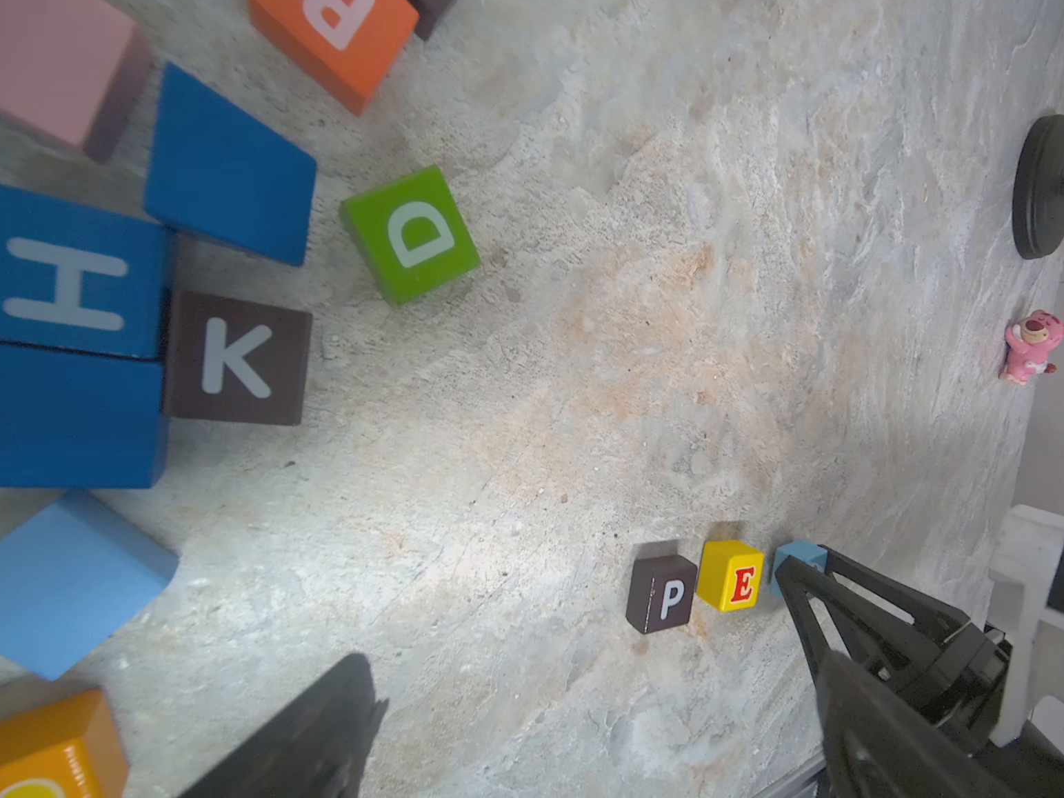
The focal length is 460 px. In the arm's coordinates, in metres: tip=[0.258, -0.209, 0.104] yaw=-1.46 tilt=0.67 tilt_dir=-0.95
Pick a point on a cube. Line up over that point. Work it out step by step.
Cube: pixel (68, 425)
Going straight down, the gripper lands at: (457, 516)
Gap right in the picture ~ -0.089 m
Gap up in the picture ~ 0.045 m
Picture right, in the arm's axes = (cos(yaw), sin(yaw)) = (cos(-1.46), sin(-1.46)) = (0.111, -0.994)
Picture up, in the arm's axes = (-sin(yaw), cos(yaw)) = (0.994, 0.111)
Move = gap right * picture right + gap up * picture up = -0.089 * (0.111, -0.994) + 0.045 * (0.994, 0.111) = (0.035, 0.093) m
Target = tip + move = (0.258, -0.209) + (0.035, 0.093) = (0.293, -0.116) m
Distance to move = sqrt(0.035**2 + 0.093**2) = 0.099 m
Lined up to begin with (within 0.02 m)? 0.099 >= 0.02, so no
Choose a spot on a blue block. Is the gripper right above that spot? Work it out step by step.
Blue block: pixel (229, 190)
Going straight down, the gripper lands at: (457, 516)
Gap right in the picture ~ -0.055 m
Gap up in the picture ~ 0.096 m
Picture right, in the arm's axes = (cos(yaw), sin(yaw)) = (cos(-1.46), sin(-1.46)) = (0.111, -0.994)
Picture up, in the arm's axes = (-sin(yaw), cos(yaw)) = (0.994, 0.111)
Move = gap right * picture right + gap up * picture up = -0.055 * (0.111, -0.994) + 0.096 * (0.994, 0.111) = (0.089, 0.065) m
Target = tip + move = (0.258, -0.209) + (0.089, 0.065) = (0.347, -0.144) m
Distance to move = sqrt(0.089**2 + 0.065**2) = 0.110 m
Lined up (within 0.02 m)? 0.110 >= 0.02, so no
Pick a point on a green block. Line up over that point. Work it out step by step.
Green block: pixel (404, 221)
Going straight down, the gripper lands at: (457, 516)
Gap right in the picture ~ -0.016 m
Gap up in the picture ~ 0.092 m
Picture right, in the arm's axes = (cos(yaw), sin(yaw)) = (cos(-1.46), sin(-1.46)) = (0.111, -0.994)
Picture up, in the arm's axes = (-sin(yaw), cos(yaw)) = (0.994, 0.111)
Move = gap right * picture right + gap up * picture up = -0.016 * (0.111, -0.994) + 0.092 * (0.994, 0.111) = (0.090, 0.026) m
Target = tip + move = (0.258, -0.209) + (0.090, 0.026) = (0.348, -0.183) m
Distance to move = sqrt(0.090**2 + 0.026**2) = 0.094 m
Lined up to begin with (within 0.02 m)? 0.094 >= 0.02, so no
